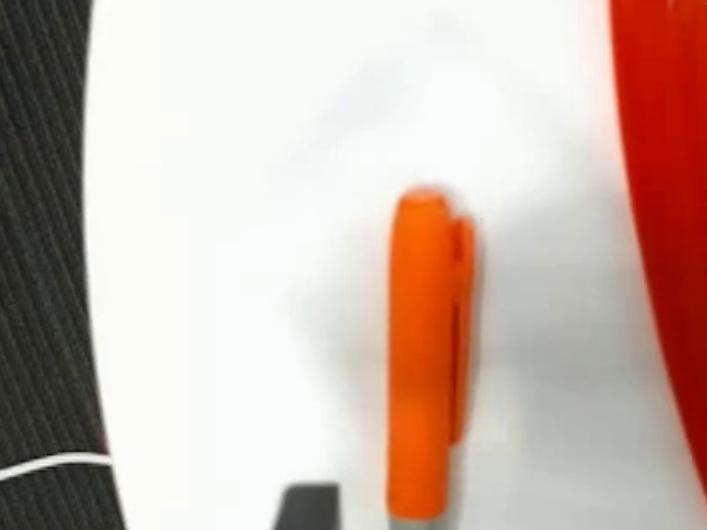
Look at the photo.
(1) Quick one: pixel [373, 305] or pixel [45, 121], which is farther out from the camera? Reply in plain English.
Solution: In terms of distance to the camera, between pixel [45, 121] and pixel [373, 305] the larger belongs to pixel [45, 121].
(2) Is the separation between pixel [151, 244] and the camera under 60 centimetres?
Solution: Yes
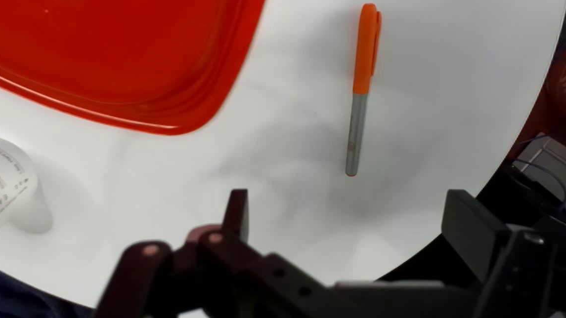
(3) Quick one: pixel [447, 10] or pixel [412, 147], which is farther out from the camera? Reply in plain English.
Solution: In terms of distance to the camera, between pixel [412, 147] and pixel [447, 10] the larger belongs to pixel [412, 147].
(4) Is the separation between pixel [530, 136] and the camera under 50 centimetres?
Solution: No
